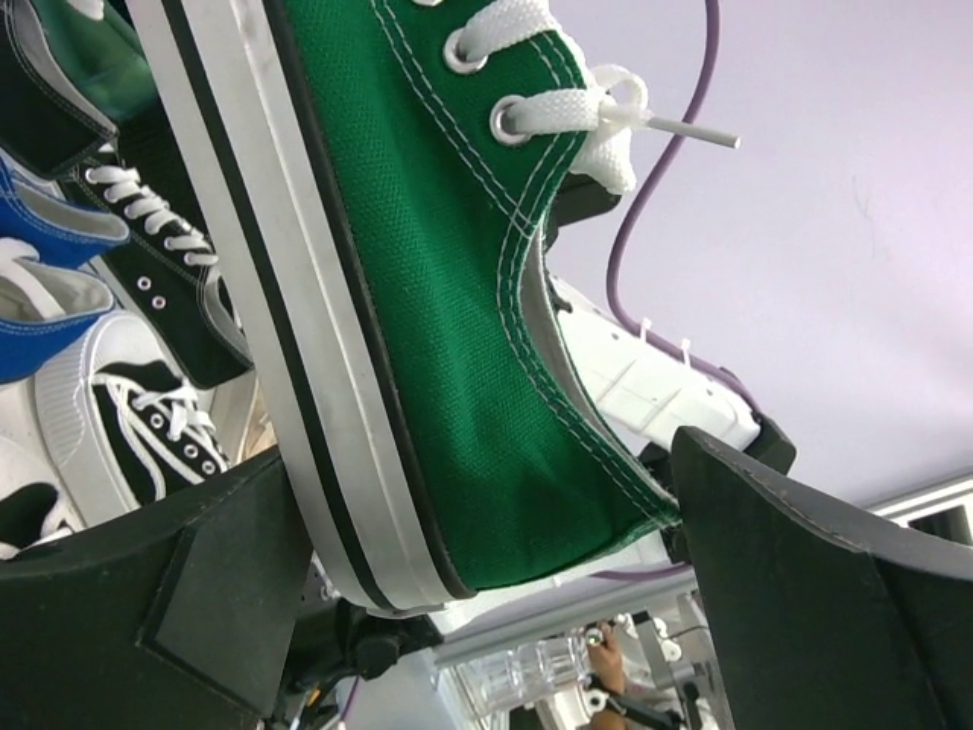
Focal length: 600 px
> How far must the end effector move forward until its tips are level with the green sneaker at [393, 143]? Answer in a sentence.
Depth-wise, along the approach, the green sneaker at [393, 143] lies in front of the fingers by 1.8cm.
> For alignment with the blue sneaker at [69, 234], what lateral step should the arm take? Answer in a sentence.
The left/right displacement of the blue sneaker at [69, 234] relative to the tool tip is 25.3cm to the left.
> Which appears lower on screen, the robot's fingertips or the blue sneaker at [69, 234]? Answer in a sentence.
In the 2D image, the robot's fingertips appear lower than the blue sneaker at [69, 234].
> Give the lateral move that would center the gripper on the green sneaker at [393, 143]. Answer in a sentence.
The arm's lateral step to align the jaws with the green sneaker at [393, 143] is 1.9cm to the left.
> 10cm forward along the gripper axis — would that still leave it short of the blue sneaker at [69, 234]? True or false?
True
